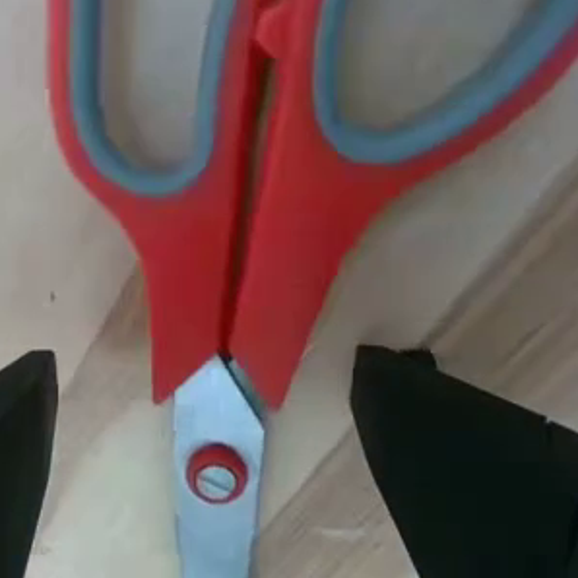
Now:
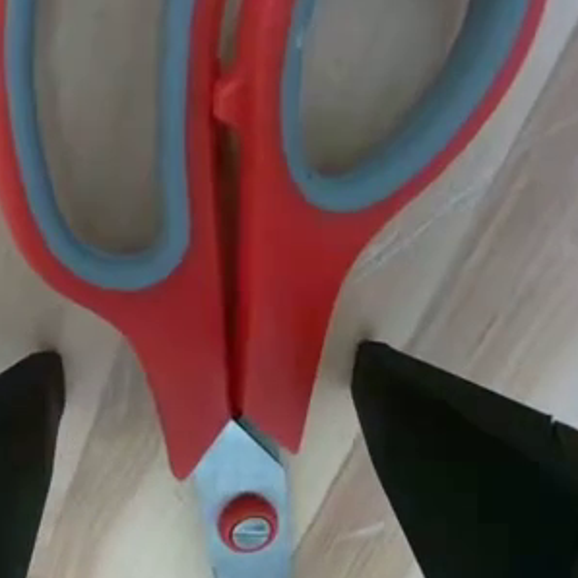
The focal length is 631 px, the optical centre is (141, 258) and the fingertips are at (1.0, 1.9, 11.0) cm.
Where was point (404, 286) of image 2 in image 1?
[429, 278]
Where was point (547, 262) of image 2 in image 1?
out of view
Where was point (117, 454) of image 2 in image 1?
[113, 371]
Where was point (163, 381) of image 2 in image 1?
[161, 298]
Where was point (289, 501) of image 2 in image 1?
[265, 463]
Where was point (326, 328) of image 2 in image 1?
[330, 286]
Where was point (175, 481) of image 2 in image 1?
[154, 406]
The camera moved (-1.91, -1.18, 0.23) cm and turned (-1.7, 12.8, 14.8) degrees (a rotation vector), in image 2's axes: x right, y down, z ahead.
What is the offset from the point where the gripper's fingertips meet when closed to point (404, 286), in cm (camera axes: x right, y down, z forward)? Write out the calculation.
In image 1: (429, 278)
Lens distortion: small
With the camera's turn undone = (429, 278) rotated by (1.7, -12.8, -14.8) degrees = (267, 207)
Disparity in x = 267 - 404 = -137 px
Pixels from centre = 267 - 141 = 126 px
Depth = (focal length × move right - pixels from centre × move ahead) / disparity = (631 × (-1.91) - 126 × 0.23) / (-137) = (-1205.21 - 28.98) / (-137) = -1234.19 / (-137) = 9.0 cm
Right of the camera = (x - centre x) × depth / focal length = (404 - 141) × 9.0 / 631 = 3.8 cm
Down from the camera = (y - centre y) × depth / focal length = (286 - 258) × 9.0 / 631 = 0.4 cm
From the fingertips = (right, down, depth) - fingertips = (3.8, 0.4, 9.0) - (1.0, 1.9, 11.0) = (2.8, -1.5, -2.0) cm
Between the fingers? no
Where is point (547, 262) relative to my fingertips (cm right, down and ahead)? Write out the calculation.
In image 1: out of view, so can't triangulate
Depth by eye ≈ 9.0 cm
Right of the camera = (x - centre x) × depth / focal length = (547 - 141) × 9.0 / 631 = 5.8 cm
Down from the camera = (y - centre y) × depth / focal length = (262 - 258) × 9.0 / 631 = 0.1 cm
From the fingertips = (right, down, depth) - fingertips = (5.8, 0.1, 9.0) - (1.0, 1.9, 11.0) = (4.8, -1.8, -2.0) cm
Between the fingers? no
